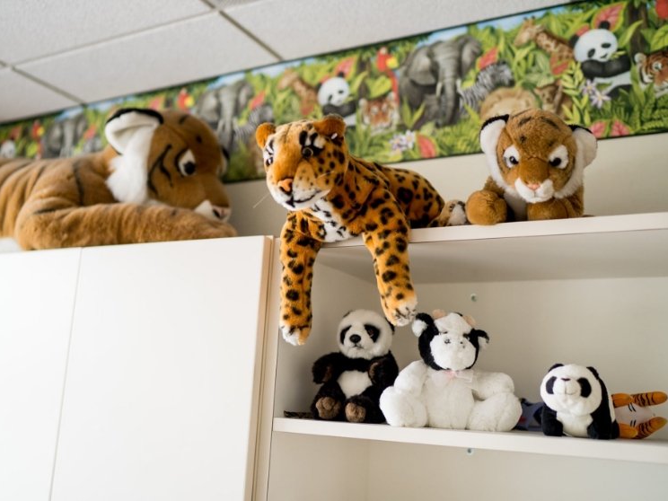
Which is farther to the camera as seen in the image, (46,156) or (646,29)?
(46,156)

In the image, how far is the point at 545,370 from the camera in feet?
3.99

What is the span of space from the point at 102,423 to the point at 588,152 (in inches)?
39.8

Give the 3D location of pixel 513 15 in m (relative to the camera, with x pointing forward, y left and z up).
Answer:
(1.41, -0.42, 0.55)

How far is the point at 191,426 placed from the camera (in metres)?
1.10

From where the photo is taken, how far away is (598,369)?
1171 millimetres

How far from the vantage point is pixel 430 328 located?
41.5 inches

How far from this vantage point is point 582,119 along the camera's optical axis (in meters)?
1.30

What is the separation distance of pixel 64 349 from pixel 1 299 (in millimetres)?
238

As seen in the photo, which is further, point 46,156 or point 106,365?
point 46,156

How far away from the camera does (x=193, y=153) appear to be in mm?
1591

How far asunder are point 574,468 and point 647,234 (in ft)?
1.72

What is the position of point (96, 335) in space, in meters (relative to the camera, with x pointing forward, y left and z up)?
(1.24, 0.48, -0.17)

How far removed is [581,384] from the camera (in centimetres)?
90

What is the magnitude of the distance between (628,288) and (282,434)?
0.72 meters

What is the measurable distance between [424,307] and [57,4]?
1122 millimetres

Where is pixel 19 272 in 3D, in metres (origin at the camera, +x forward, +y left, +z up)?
(1.37, 0.71, -0.05)

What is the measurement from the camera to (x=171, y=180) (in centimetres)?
156

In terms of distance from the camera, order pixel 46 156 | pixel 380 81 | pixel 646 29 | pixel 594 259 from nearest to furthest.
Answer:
1. pixel 594 259
2. pixel 646 29
3. pixel 380 81
4. pixel 46 156

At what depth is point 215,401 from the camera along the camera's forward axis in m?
1.09

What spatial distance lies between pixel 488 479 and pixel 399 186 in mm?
618

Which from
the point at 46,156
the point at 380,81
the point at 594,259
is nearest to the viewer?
the point at 594,259
